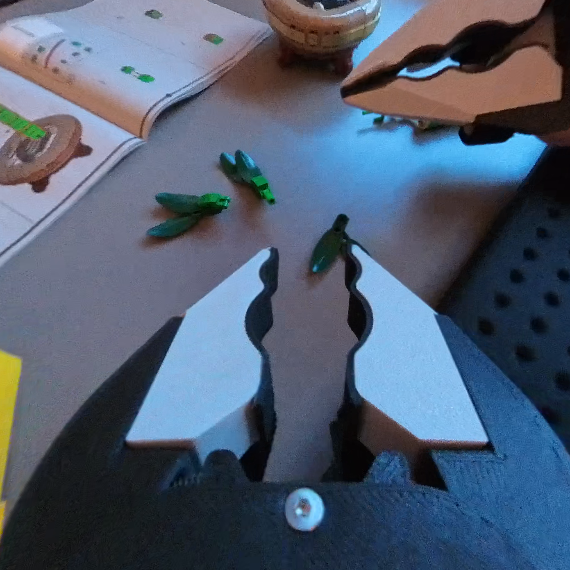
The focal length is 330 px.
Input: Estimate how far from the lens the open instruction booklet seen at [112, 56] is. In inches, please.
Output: approximately 11.8 in
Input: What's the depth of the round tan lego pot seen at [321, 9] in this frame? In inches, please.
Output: approximately 10.4 in
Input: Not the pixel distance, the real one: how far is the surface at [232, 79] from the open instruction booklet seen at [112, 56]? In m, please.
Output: approximately 0.103 m
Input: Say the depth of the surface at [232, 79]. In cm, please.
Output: approximately 30.7 cm
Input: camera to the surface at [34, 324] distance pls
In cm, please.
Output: approximately 21.4 cm
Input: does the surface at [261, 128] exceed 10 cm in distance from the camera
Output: yes
